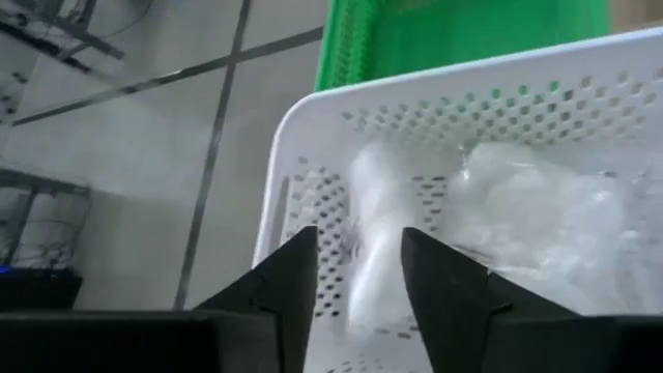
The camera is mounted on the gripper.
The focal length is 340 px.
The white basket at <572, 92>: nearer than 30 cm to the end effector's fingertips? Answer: Yes
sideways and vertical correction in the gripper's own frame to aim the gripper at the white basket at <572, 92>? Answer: Right 8.9 cm, up 4.6 cm
